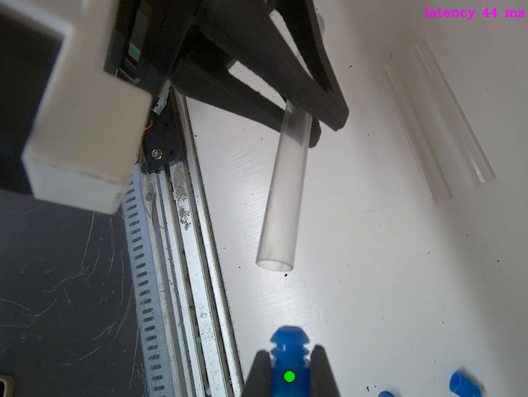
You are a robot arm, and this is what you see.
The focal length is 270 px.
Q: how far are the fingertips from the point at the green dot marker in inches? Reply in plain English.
Estimated at 0.4 in.
